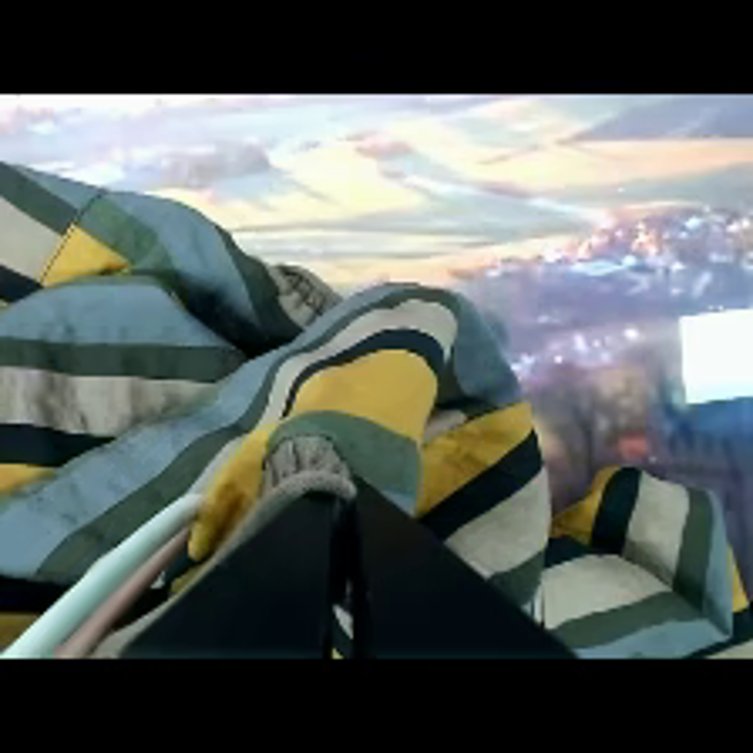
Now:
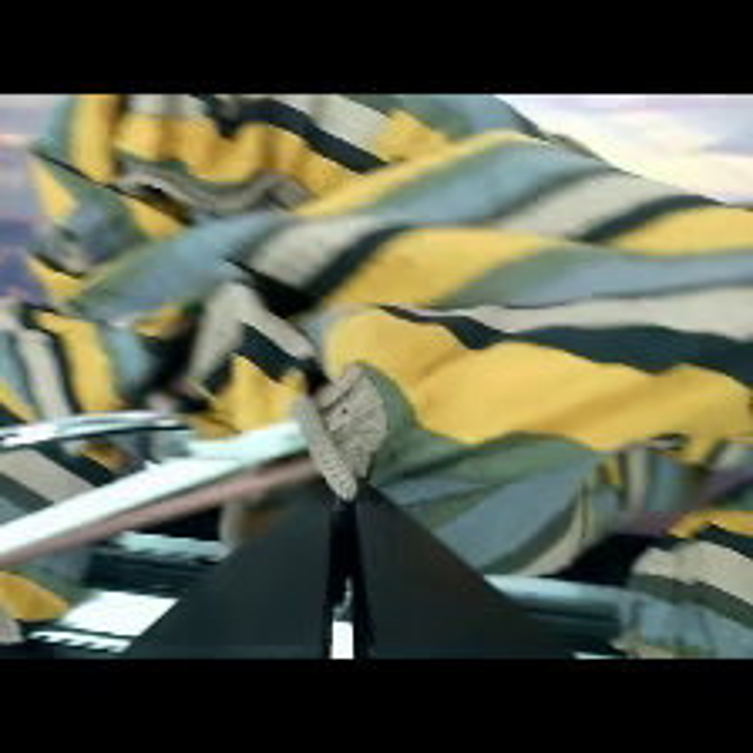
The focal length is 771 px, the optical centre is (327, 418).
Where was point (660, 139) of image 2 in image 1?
[520, 126]
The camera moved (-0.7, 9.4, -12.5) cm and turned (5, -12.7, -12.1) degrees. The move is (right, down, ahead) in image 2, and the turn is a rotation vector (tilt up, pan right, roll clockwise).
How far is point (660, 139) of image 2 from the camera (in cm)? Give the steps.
Match in image 1: (520, 126)
Lens distortion: small
Without the rotation = (520, 126) rotated by (-5, 12.7, 12.1) degrees = (762, 245)
Parallax in y = 245 − 139 = 106 px
Pixels from centre = 245 − 418 = -173 px
Depth = (focal length × move down − pixels from centre × move ahead) ÷ parallax = (771 × 9.4 − (-173) × (-12.5)) ÷ 106 = (7247.4 − 2162.5) ÷ 106 = 5084.9 ÷ 106 = 48.0 cm
